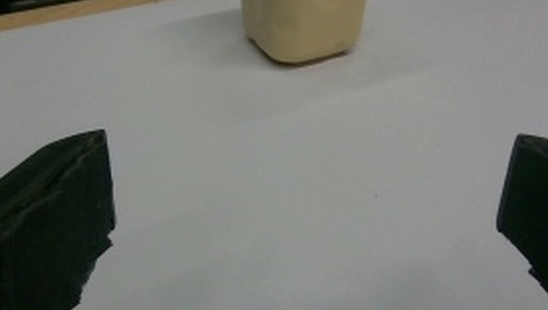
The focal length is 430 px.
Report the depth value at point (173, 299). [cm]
~19.3 centimetres.

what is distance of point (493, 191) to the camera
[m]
~0.245 metres.

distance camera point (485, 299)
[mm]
~196 millimetres.

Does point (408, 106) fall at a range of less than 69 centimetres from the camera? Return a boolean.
True

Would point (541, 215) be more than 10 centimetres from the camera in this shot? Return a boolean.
False

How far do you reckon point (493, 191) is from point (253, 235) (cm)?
~13.8 centimetres.

